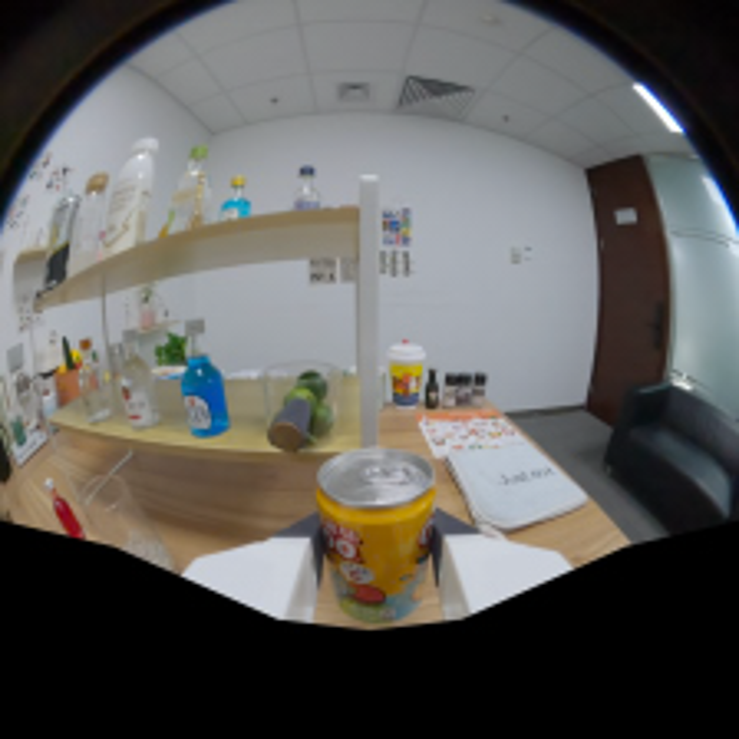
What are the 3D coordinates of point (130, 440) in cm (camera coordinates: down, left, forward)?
(6.6, 22.7, 19.5)

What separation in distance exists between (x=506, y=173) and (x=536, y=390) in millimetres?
1903

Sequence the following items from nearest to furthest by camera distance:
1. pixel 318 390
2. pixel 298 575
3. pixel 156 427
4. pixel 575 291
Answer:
pixel 298 575, pixel 318 390, pixel 156 427, pixel 575 291

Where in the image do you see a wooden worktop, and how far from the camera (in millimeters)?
(245,493), 371 millimeters

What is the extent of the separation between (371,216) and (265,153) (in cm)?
228.9

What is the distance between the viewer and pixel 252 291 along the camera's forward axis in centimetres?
189.4

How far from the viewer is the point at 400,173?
1728 mm

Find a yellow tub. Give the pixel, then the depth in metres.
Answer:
(407, 377), 0.645 metres

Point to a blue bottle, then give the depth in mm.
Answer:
[202,397], 205 mm

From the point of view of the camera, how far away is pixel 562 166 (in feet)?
5.508

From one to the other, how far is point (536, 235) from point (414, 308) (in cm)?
125.0

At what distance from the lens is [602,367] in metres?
2.086

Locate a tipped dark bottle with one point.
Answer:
(298, 414)

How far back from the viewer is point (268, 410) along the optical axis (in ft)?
0.675

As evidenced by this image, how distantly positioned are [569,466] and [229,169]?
3.279m

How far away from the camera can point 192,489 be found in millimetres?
357

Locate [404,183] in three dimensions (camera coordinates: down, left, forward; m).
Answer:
(-1.364, -0.249, 1.751)

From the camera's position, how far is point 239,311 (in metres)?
1.922

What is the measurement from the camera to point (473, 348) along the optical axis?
2.103 metres

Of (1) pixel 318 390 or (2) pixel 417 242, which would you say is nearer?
(1) pixel 318 390

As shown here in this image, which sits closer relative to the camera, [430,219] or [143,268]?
[143,268]
